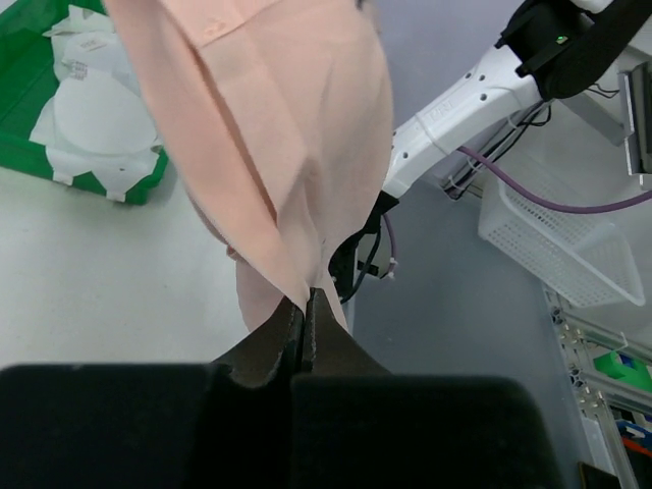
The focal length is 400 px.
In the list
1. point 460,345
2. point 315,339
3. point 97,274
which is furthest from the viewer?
point 460,345

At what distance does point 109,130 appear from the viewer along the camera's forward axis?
20.15 inches

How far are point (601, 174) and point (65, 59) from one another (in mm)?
1006

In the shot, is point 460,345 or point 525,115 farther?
point 525,115

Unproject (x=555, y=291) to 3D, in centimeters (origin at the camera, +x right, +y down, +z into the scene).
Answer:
(46.2, 8.9, 79.1)

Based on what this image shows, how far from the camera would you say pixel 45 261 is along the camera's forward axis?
41.7 centimetres

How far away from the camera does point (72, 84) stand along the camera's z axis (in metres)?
0.520

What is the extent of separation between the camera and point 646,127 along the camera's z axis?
1.682ft

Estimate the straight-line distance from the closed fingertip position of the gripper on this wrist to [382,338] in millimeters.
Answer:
423

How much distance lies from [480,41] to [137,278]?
2.079 feet

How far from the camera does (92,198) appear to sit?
1.581 feet

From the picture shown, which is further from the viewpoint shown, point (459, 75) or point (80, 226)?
point (459, 75)

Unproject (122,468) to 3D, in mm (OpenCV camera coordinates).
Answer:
(-15, 16, 29)

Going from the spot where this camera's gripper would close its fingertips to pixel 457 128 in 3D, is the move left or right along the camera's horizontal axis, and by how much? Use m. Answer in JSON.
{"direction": "right", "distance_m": 0.151}

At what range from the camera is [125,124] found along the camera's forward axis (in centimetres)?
52.4

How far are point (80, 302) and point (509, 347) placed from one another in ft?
2.027

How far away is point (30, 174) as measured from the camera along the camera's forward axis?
46.0 cm

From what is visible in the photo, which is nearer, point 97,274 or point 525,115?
point 97,274

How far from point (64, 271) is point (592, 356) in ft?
2.806

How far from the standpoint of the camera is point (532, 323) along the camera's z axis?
71.5 centimetres

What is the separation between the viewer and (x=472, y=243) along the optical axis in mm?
775

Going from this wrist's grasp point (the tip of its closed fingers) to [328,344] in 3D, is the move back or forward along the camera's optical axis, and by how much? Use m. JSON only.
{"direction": "back", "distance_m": 0.059}

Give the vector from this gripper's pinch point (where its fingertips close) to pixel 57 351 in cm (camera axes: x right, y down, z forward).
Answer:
(-24.8, 8.2, 22.6)

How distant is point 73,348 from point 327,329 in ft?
1.249

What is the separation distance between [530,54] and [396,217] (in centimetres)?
36.6

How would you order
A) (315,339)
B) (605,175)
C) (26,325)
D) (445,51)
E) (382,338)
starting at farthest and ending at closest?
(605,175) > (445,51) > (382,338) > (26,325) > (315,339)

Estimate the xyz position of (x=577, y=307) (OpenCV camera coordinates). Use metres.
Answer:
(0.506, 0.120, 0.791)
